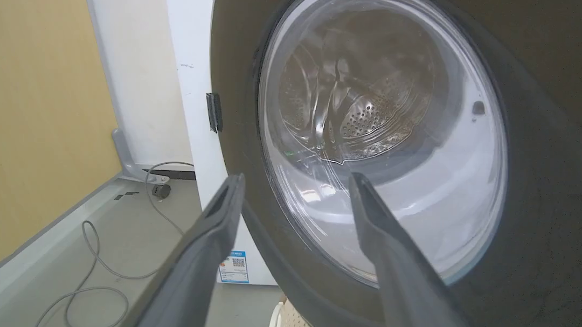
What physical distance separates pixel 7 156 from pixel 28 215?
0.572 feet

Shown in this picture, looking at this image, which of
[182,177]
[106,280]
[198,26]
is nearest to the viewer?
[198,26]

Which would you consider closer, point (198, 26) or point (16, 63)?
point (198, 26)

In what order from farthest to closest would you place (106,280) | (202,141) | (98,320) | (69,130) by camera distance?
(69,130)
(106,280)
(98,320)
(202,141)

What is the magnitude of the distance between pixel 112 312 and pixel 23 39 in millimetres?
736

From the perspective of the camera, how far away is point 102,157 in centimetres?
96.5

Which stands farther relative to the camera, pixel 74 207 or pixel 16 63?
pixel 74 207

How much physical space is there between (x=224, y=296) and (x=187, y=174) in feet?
2.045

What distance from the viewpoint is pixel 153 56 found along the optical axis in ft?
3.020

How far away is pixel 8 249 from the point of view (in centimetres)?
67.7

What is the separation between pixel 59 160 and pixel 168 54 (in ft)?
1.567

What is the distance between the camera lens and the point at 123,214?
0.954 m

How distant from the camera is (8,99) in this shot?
25.79 inches

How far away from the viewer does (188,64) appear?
41.2cm

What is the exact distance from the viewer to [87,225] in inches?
35.49

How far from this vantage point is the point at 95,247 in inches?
31.93

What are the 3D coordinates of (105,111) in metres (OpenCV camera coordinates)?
(-0.674, -0.188, 0.965)

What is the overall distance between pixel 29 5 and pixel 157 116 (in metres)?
0.461

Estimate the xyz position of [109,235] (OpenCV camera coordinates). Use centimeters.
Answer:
(-59.0, 23.5, 85.6)

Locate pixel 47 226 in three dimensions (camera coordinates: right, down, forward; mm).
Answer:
(-730, 189, 782)

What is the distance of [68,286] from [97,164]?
424mm

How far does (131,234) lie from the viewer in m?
0.861
